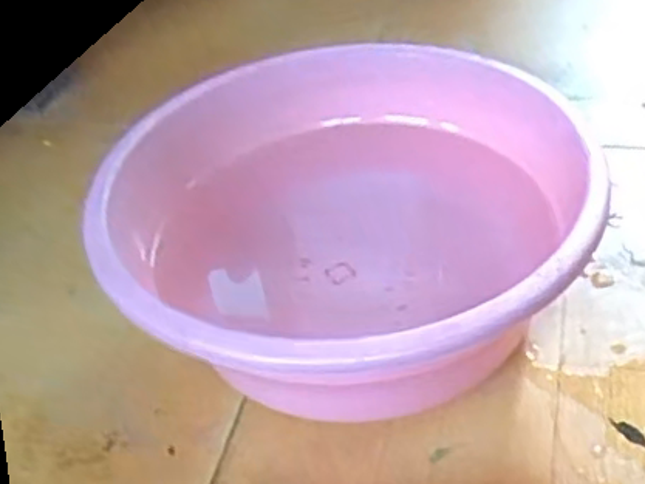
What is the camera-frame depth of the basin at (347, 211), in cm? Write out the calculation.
Edges: (82, 218), (608, 218)
Physical span across the line of sight ≈ 40.8 cm
Apparent span = 608 - 82 = 526 px
Focal length ≈ 880 px
Depth = focal length * physical span / apparent span = 880 * 40.8 / 526 = 68.3 cm
